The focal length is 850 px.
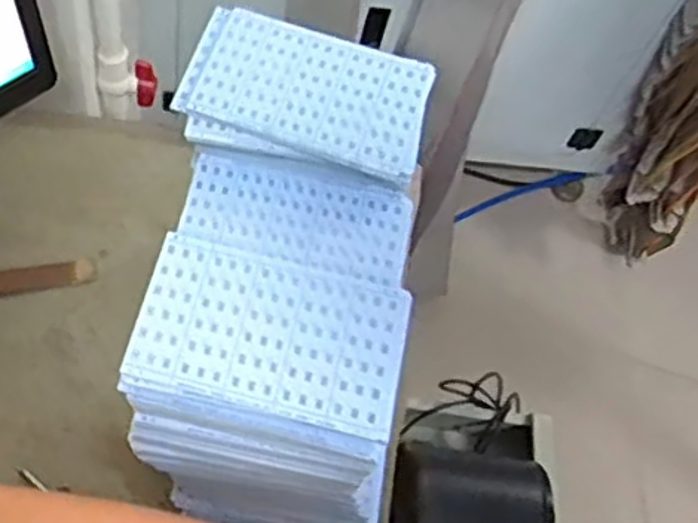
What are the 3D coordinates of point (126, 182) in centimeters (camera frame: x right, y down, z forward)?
(-19.6, -7.1, 73.4)

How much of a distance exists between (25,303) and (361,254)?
310mm

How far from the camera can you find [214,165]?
20.27 inches

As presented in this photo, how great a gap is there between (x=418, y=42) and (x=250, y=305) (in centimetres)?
73.7

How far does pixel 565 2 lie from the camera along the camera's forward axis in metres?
1.35

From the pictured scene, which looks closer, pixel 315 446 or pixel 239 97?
pixel 315 446

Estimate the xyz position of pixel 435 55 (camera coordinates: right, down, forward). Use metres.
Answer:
(0.104, -0.255, 1.102)

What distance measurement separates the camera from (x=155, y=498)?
60.4 centimetres

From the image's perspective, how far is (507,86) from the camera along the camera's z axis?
153.9 cm

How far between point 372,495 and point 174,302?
7.73 inches

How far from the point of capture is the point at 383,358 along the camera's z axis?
43.0cm

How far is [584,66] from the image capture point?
4.686 ft

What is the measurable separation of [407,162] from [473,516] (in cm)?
37.9

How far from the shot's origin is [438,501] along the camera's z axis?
0.75 metres

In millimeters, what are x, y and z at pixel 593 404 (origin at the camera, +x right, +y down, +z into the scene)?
(404, 243, 1509)

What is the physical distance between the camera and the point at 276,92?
1.659ft

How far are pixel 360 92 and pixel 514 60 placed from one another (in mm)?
1030

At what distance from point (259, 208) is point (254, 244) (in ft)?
0.08

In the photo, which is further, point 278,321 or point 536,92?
point 536,92

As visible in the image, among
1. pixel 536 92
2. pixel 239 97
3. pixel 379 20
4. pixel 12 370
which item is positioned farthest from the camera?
pixel 536 92

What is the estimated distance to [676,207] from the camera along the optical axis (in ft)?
4.44

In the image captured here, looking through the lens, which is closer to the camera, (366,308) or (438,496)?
(366,308)

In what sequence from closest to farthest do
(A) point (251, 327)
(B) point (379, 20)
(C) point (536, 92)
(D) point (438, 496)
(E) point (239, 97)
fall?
(A) point (251, 327), (E) point (239, 97), (D) point (438, 496), (B) point (379, 20), (C) point (536, 92)
